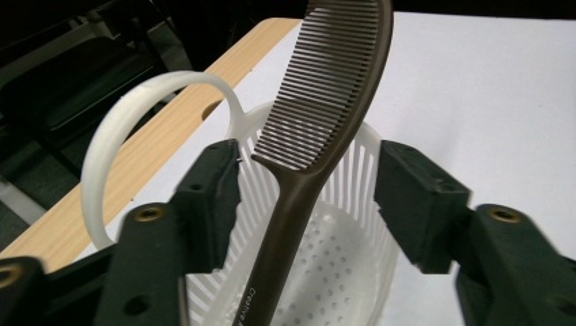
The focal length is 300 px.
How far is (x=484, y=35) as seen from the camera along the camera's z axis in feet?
1.158

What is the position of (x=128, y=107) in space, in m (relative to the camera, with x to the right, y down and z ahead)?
(-0.053, -0.019, 0.098)

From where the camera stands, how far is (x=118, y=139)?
3.74 inches

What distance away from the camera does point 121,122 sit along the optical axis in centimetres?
9.6

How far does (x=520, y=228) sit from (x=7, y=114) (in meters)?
1.106

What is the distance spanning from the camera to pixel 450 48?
0.346 metres

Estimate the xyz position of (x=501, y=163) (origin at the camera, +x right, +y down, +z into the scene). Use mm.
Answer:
(169, 0, 231)

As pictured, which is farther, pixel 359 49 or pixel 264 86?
pixel 264 86

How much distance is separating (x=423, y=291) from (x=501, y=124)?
174 millimetres

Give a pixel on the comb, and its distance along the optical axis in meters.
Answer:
[319,129], 0.145 meters

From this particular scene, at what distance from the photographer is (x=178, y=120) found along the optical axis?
340mm

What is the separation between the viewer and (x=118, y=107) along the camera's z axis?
9.8 cm

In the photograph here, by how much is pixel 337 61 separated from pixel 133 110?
0.092 metres

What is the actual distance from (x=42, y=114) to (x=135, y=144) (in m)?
0.691

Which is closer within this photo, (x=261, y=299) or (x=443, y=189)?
(x=443, y=189)

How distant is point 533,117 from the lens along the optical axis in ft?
0.845

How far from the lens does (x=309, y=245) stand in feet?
0.670

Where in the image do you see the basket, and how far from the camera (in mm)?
(319, 272), 191 mm

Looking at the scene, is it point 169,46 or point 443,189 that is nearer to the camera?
point 443,189
